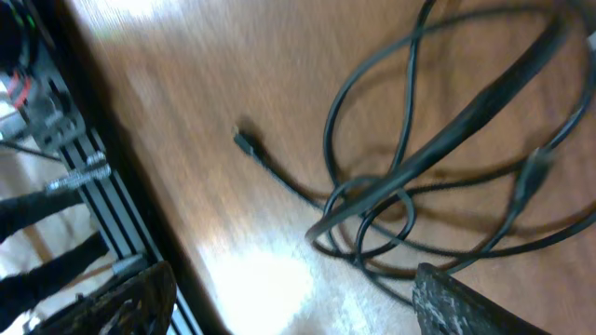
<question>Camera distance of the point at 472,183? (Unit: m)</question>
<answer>0.21</answer>
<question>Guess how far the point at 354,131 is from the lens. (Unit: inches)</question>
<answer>9</answer>
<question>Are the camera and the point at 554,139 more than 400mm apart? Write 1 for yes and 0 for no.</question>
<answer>0</answer>
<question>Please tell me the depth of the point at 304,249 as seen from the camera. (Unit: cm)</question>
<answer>27</answer>
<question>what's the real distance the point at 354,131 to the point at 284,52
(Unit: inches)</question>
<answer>3</answer>
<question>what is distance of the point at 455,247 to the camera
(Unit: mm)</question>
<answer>229</answer>
